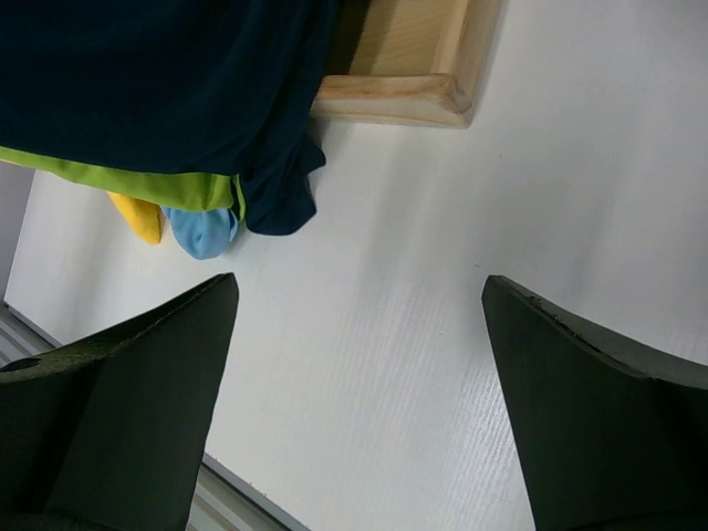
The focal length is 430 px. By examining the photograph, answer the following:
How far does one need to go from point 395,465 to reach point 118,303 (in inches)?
14.26

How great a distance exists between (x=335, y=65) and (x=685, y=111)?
0.245 metres

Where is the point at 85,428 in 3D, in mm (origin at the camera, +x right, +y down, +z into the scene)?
(-43, 26, 72)

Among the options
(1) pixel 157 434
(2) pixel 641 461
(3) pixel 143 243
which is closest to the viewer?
(2) pixel 641 461

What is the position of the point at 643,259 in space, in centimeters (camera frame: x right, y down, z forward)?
(16.6, -0.4, 25.1)

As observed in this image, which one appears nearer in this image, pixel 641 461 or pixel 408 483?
pixel 641 461

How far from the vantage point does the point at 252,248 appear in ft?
1.314

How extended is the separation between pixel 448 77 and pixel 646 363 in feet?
0.753

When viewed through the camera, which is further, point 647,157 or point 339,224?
point 339,224

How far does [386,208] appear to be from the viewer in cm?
33.7

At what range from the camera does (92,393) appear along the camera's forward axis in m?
0.073

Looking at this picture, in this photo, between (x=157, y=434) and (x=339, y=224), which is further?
(x=339, y=224)

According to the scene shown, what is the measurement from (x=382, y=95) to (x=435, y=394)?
0.203m

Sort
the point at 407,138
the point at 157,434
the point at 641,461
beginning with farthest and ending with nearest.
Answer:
the point at 407,138 → the point at 157,434 → the point at 641,461

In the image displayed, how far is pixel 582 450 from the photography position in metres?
0.087

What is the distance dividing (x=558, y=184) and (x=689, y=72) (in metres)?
0.090

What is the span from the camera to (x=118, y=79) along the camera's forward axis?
22.2 centimetres

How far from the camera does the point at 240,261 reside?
407mm

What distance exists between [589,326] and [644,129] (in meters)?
0.215

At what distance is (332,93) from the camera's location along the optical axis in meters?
0.312

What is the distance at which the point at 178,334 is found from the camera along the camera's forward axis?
0.105 meters

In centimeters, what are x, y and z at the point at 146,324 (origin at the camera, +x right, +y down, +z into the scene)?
(-4.5, 1.3, 9.7)

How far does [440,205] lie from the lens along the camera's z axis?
0.316 m
